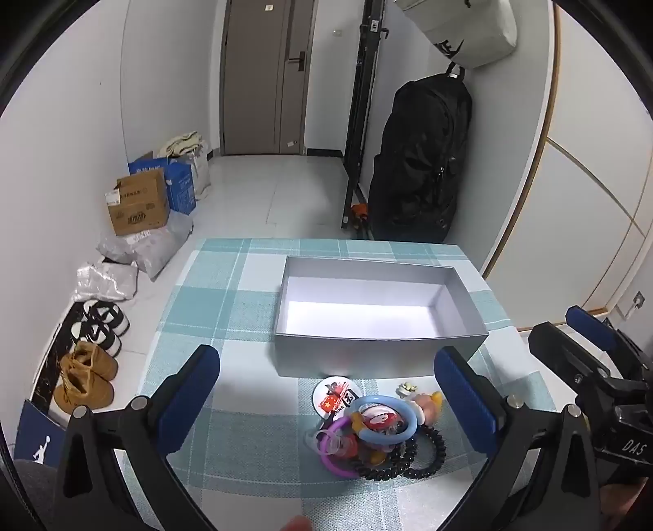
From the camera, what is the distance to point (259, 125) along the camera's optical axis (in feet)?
6.754

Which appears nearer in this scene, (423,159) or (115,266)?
(423,159)

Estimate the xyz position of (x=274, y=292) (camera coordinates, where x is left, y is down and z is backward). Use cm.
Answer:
(6.0, 1.6, -29.1)

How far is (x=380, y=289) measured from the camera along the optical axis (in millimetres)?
272

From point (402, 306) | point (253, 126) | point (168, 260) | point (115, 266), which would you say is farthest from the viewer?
point (253, 126)

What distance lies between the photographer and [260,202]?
4.613 ft

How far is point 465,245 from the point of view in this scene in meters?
0.508

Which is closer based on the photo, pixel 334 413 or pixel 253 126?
pixel 334 413

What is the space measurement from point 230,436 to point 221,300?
0.510ft

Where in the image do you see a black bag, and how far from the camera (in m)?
(425, 163), 0.445 m

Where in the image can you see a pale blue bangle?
(386, 420)

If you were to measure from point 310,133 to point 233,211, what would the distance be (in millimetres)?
1400

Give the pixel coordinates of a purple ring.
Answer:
(335, 454)

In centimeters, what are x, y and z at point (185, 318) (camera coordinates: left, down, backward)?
(15.4, 4.3, -24.3)

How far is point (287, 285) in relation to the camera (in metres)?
0.264

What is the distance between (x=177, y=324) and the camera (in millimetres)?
235

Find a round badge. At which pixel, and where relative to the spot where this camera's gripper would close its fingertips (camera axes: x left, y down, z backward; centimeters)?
[333, 394], offset (-0.7, 6.2, -6.6)

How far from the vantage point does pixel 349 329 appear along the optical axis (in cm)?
25.8

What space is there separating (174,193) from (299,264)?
3.742 ft

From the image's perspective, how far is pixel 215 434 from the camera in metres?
0.160

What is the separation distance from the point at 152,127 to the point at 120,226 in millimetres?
708

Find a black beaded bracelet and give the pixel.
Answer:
(408, 460)

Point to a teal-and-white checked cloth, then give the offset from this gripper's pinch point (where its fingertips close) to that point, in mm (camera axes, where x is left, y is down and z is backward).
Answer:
(212, 302), offset (129, -8, -137)
